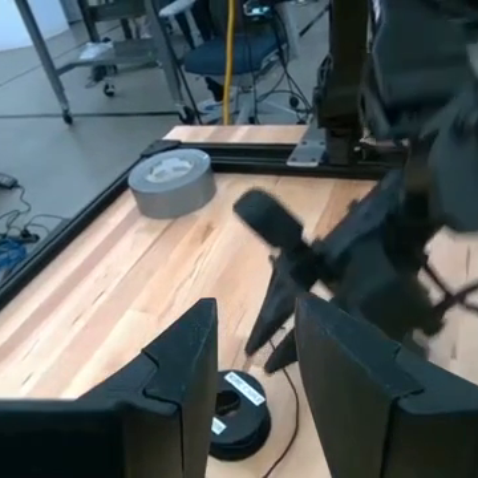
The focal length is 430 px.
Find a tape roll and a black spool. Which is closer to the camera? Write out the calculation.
Tape roll: pixel (171, 178), depth ~ 70.0 cm
Black spool: pixel (242, 412), depth ~ 36.1 cm
Depths: 36.1 < 70.0
Answer: black spool
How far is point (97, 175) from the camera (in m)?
2.633
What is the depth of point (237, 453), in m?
0.365
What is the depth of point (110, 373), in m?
0.477
